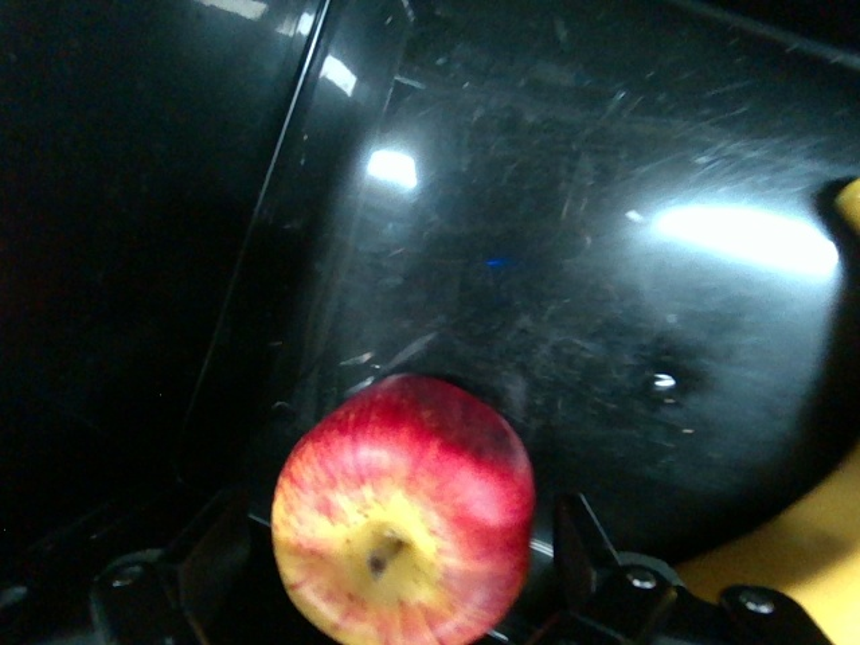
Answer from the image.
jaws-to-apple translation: 0 cm to the right; 3 cm up; 4 cm back
